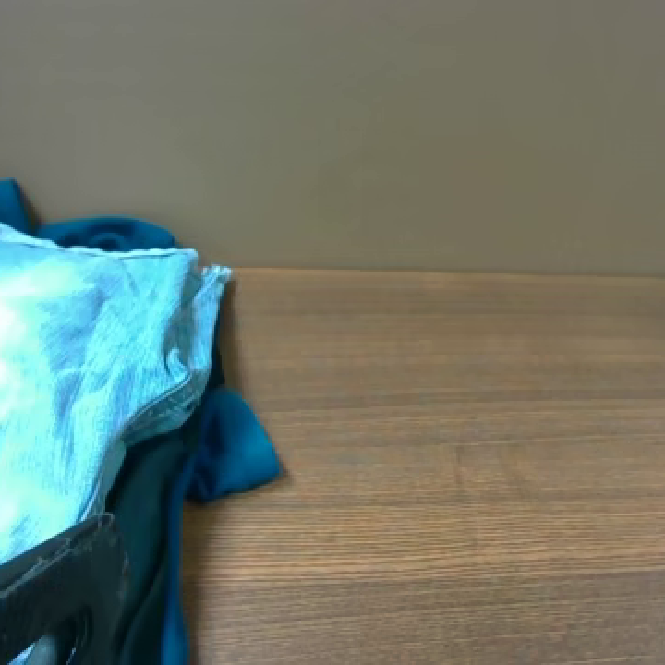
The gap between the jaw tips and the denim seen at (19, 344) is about 322 millimeters.
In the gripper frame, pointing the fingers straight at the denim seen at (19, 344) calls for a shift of 221 millimeters to the left and 77 millimeters down.
